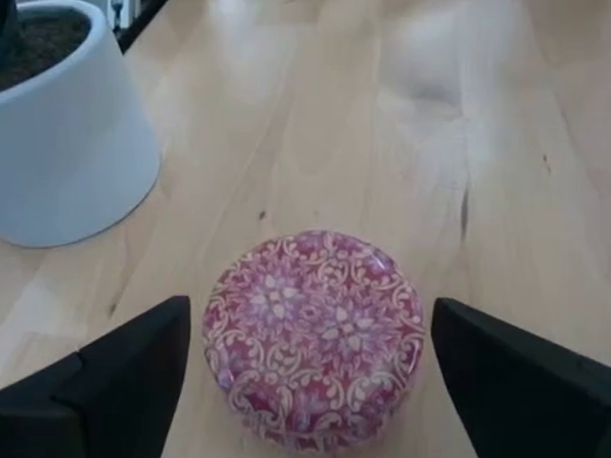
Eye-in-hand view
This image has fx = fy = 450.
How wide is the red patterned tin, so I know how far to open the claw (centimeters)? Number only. 5.3
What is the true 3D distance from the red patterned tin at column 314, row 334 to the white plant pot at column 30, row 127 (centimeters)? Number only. 13.4
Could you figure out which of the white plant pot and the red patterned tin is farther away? white plant pot
